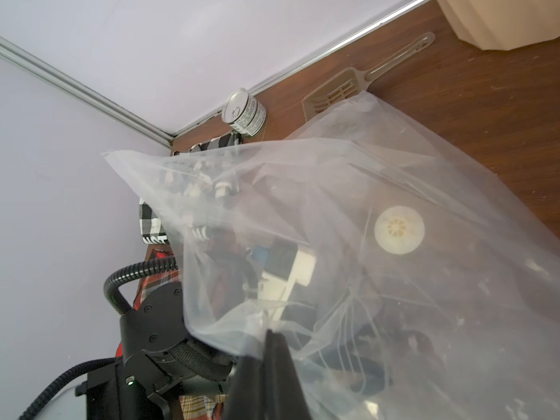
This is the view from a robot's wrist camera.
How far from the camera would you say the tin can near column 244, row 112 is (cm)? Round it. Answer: Its depth is about 58 centimeters.
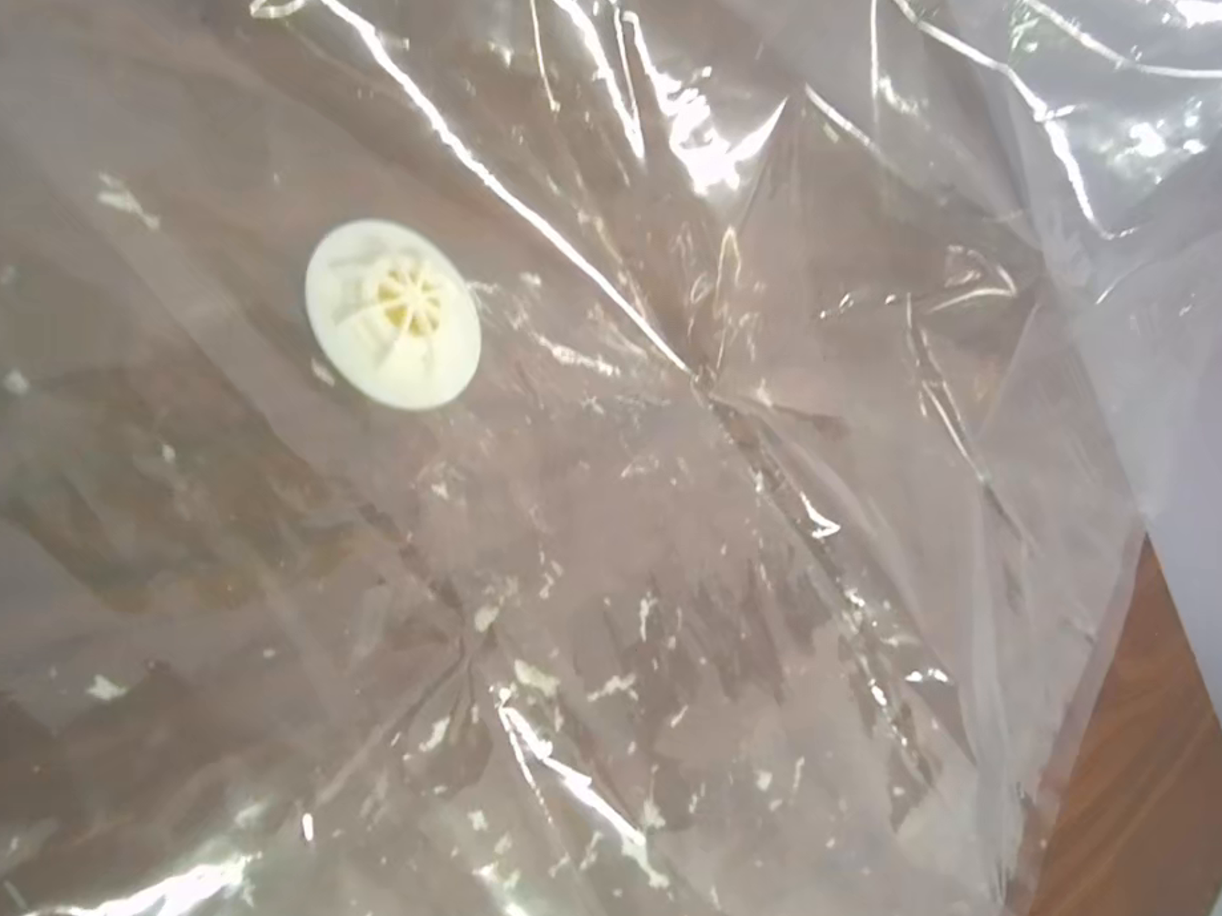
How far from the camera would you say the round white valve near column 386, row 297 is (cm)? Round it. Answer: Its depth is about 25 centimeters.
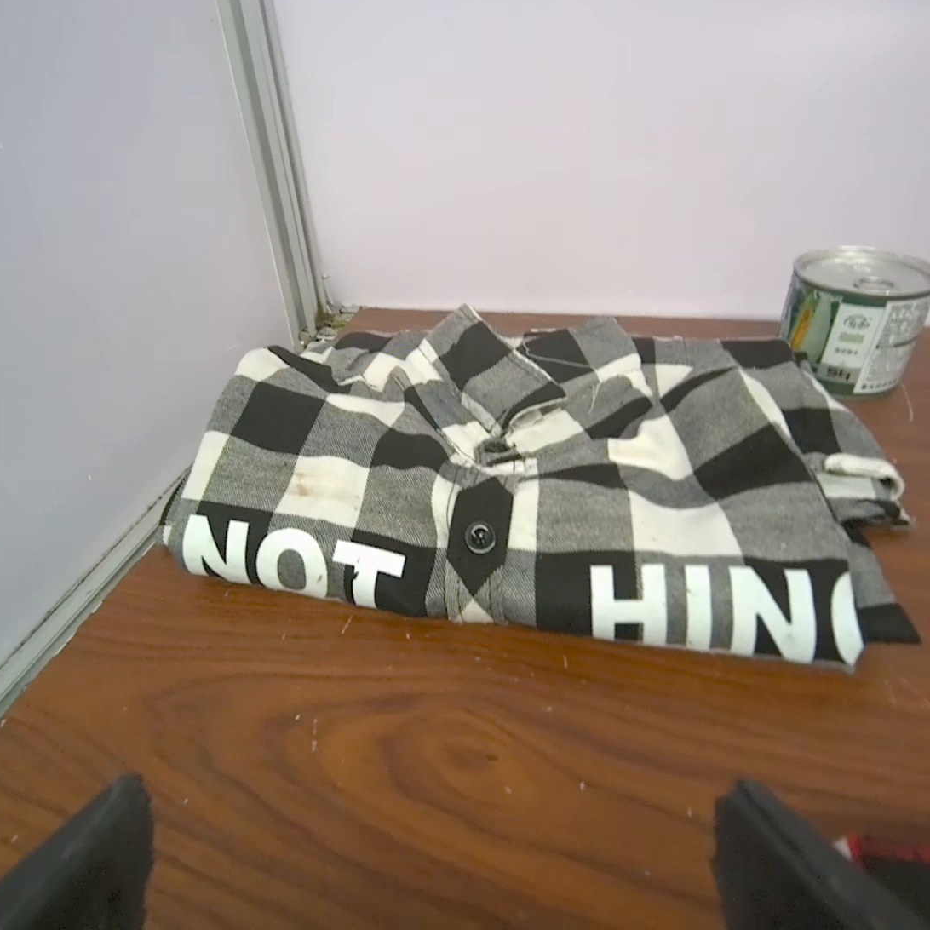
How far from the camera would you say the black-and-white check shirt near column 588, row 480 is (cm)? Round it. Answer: Its depth is about 26 centimeters.
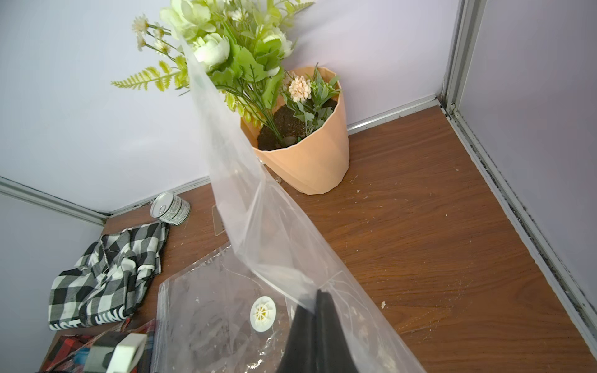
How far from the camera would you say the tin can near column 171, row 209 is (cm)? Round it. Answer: Its depth is about 59 centimeters.
